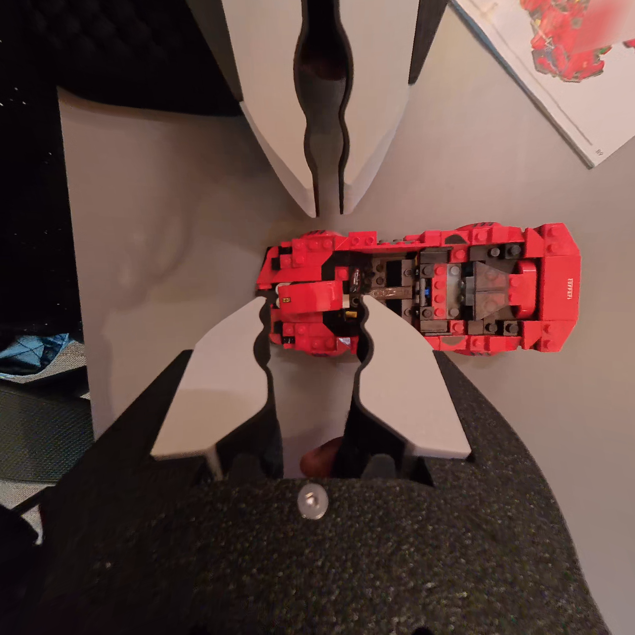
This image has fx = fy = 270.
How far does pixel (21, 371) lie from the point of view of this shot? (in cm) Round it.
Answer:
Looks like 43 cm.
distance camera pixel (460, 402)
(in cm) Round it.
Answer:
Approximately 7 cm.
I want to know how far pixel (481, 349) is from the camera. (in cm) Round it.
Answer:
About 14 cm from the camera.
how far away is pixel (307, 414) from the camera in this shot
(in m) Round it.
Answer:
0.18 m from the camera.
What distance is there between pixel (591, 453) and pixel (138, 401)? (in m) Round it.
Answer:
roughly 0.25 m
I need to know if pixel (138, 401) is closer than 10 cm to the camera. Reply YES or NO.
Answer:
YES.
